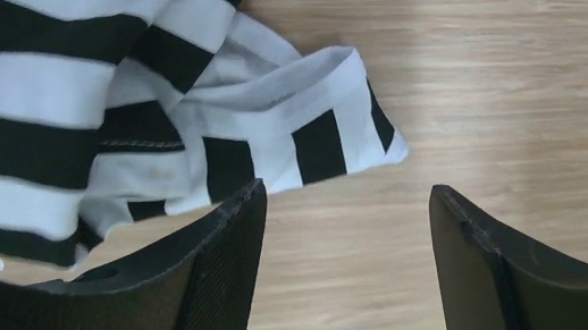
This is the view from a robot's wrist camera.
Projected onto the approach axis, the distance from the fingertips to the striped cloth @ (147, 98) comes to 2.8 cm.
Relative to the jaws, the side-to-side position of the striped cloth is 7.1 cm left.
